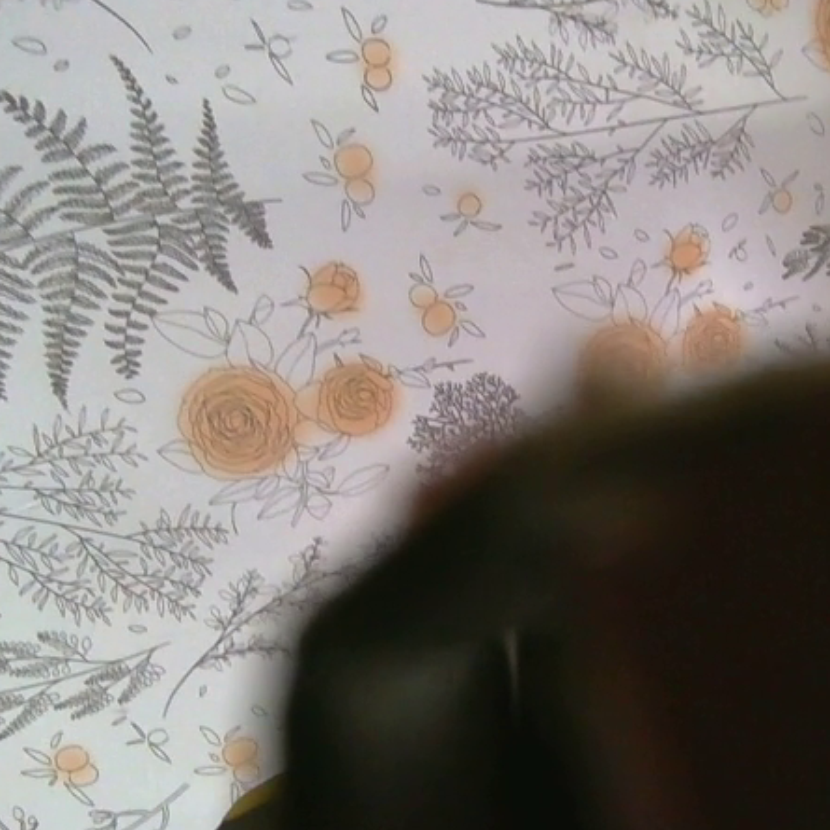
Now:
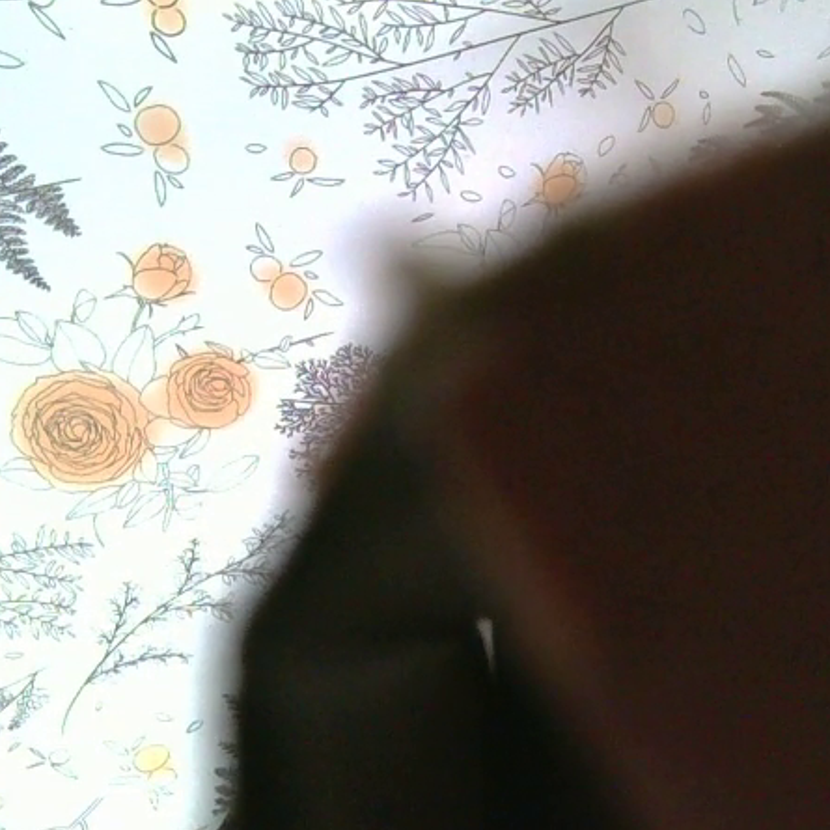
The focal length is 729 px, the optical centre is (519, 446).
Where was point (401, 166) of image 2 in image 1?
[552, 220]
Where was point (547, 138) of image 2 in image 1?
[679, 210]
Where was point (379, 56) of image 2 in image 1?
[546, 125]
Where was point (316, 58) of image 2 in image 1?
[493, 121]
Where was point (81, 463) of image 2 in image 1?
[232, 452]
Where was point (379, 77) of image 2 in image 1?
[544, 142]
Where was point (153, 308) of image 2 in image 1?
[321, 319]
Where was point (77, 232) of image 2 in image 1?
[269, 245]
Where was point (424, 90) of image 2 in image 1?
[580, 157]
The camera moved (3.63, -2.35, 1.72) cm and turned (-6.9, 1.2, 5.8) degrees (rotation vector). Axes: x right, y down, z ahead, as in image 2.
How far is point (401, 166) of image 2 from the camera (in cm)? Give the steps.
Match in image 1: (552, 220)
Lens distortion: small
With the camera's turn undone = (552, 220) rotated by (6.9, -1.2, -5.8) degrees = (509, 118)
Disparity in x = 509 - 401 = 108 px
Pixels from centre = 509 - 519 = -10 px
Depth = (focal length * move right - pixels from centre * move ahead) / disparity = (729 * 3.63 - (-10) * 1.72) / 108 = (2646.27 - (-17.2)) / 108 = 2663.47 / 108 = 24.7 cm
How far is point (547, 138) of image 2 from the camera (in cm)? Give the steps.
Match in image 1: (679, 210)
Lens distortion: small
With the camera's turn undone = (679, 210) rotated by (6.9, -1.2, -5.8) degrees = (640, 95)
Disparity in x = 640 - 547 = 93 px
Pixels from centre = 640 - 519 = 121 px
Depth = (focal length * move right - pixels from centre * move ahead) / disparity = (729 * 3.63 - 121 * 1.72) / 93 = (2646.27 - 208.12) / 93 = 2438.15 / 93 = 26.2 cm
